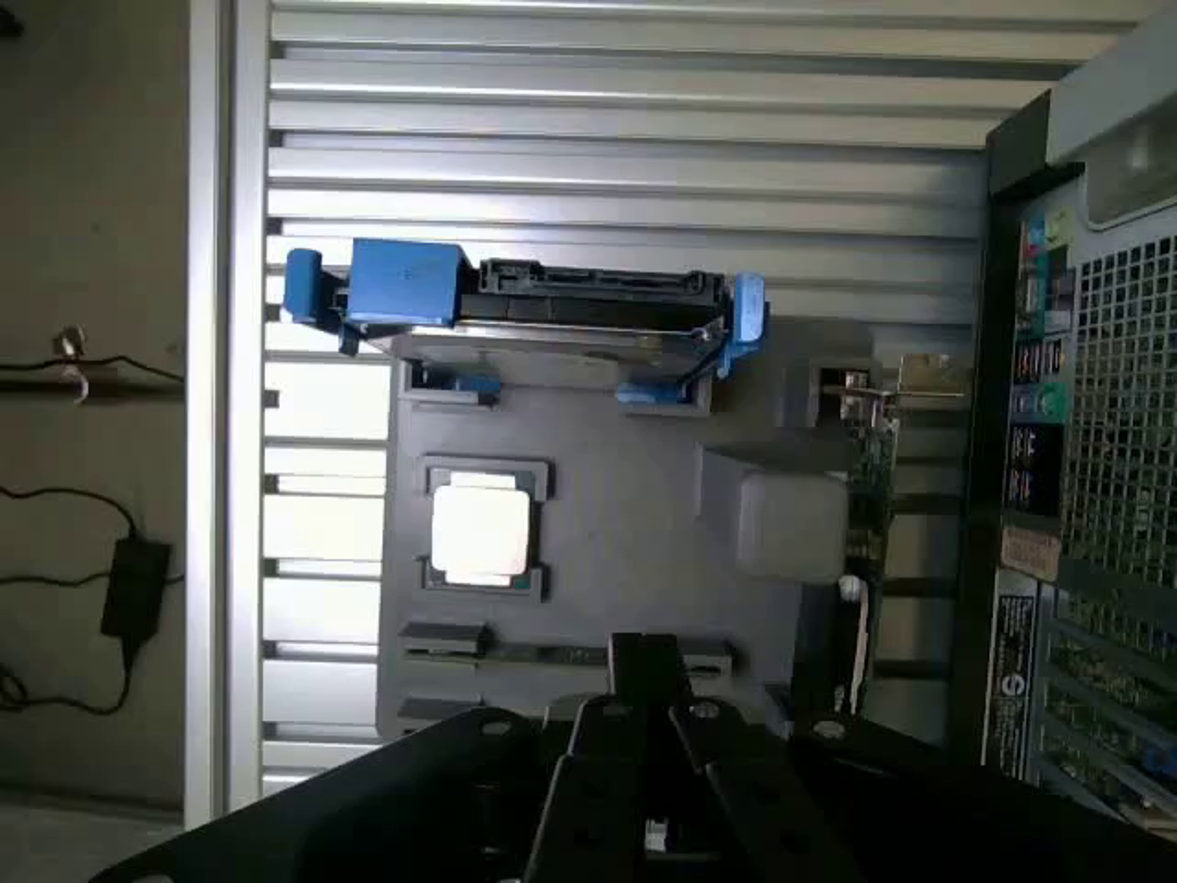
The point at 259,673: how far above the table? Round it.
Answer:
0 cm
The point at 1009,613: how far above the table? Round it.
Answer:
2 cm
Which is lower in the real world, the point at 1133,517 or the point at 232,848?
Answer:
the point at 1133,517
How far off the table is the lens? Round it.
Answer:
34 cm
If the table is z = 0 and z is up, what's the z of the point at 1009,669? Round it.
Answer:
2 cm
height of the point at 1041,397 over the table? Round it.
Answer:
4 cm
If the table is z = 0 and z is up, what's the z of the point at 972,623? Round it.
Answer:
2 cm
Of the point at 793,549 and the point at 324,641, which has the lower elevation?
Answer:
the point at 324,641
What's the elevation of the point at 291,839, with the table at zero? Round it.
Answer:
26 cm
